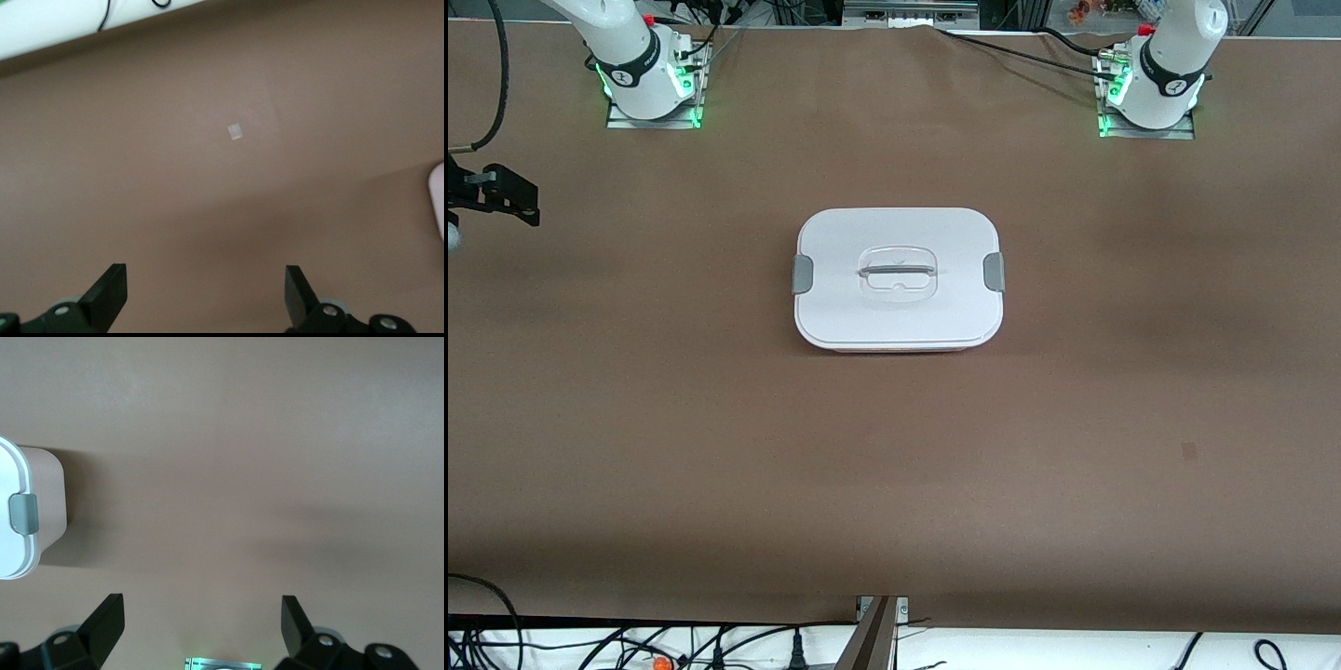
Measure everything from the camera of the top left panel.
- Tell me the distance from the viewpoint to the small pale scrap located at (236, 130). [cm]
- About 56 centimetres.
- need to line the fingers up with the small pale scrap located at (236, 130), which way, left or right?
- Right.
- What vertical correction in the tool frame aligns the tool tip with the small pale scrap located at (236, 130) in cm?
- Up: 11 centimetres.
